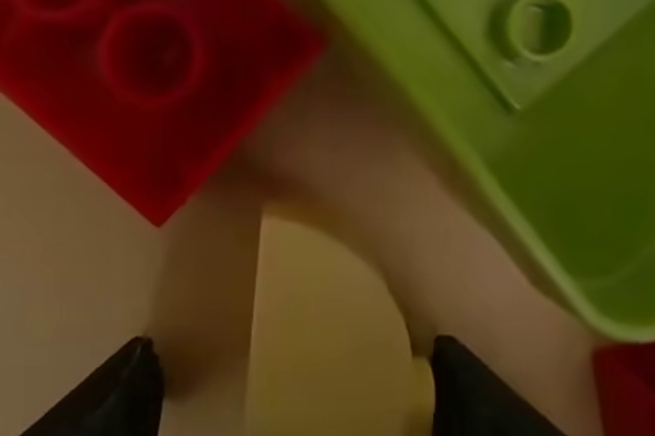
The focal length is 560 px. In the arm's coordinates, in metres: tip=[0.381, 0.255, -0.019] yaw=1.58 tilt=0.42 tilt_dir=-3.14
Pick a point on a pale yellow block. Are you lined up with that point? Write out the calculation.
Pale yellow block: at (332, 376)
Going straight down, the gripper lands at: (288, 369)
Error right in the picture ≈ 0.006 m
Error up in the picture ≈ 0.005 m
Picture right, in the arm's axes = (cos(yaw), sin(yaw)) = (cos(1.58), sin(1.58)) = (-0.009, 1.000)
Picture up, in the arm's axes = (-sin(yaw), cos(yaw)) = (-1.000, -0.009)
Move = error right · picture right + error up · picture up = 0.006 · (-0.009, 1.000) + 0.005 · (-1.000, -0.009) = (-0.005, 0.006) m
Goal = tip + move = (0.381, 0.255) + (-0.005, 0.006) = (0.376, 0.261) m
Distance to move = √((-0.005)² + 0.006²) = 0.008 m
Lined up (within 0.02 m)? 0.008 < 0.02, so yes
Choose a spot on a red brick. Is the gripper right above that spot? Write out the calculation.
Red brick: at (102, 5)
Going straight down, the gripper lands at: (288, 369)
Error right in the picture ≈ -0.024 m
Error up in the picture ≈ 0.056 m
Picture right, in the arm's axes = (cos(yaw), sin(yaw)) = (cos(1.58), sin(1.58)) = (-0.009, 1.000)
Picture up, in the arm's axes = (-sin(yaw), cos(yaw)) = (-1.000, -0.009)
Move = error right · picture right + error up · picture up = -0.024 · (-0.009, 1.000) + 0.056 · (-1.000, -0.009) = (-0.056, -0.025) m
Goal = tip + move = (0.381, 0.255) + (-0.056, -0.025) = (0.325, 0.230) m
Distance to move = √((-0.056)² + (-0.025)²) = 0.061 m
Lined up (within 0.02 m)? 0.061 ≥ 0.02, so no
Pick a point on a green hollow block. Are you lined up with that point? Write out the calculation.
Green hollow block: at (615, 149)
Going straight down, the gripper lands at: (288, 369)
Error right in the picture ≈ 0.040 m
Error up in the picture ≈ 0.037 m
Picture right, in the arm's axes = (cos(yaw), sin(yaw)) = (cos(1.58), sin(1.58)) = (-0.009, 1.000)
Picture up, in the arm's axes = (-sin(yaw), cos(yaw)) = (-1.000, -0.009)
Move = error right · picture right + error up · picture up = 0.040 · (-0.009, 1.000) + 0.037 · (-1.000, -0.009) = (-0.037, 0.040) m
Goal = tip + move = (0.381, 0.255) + (-0.037, 0.040) = (0.344, 0.295) m
Distance to move = √((-0.037)² + 0.040²) = 0.054 m
Lined up (within 0.02 m)? 0.054 ≥ 0.02, so no
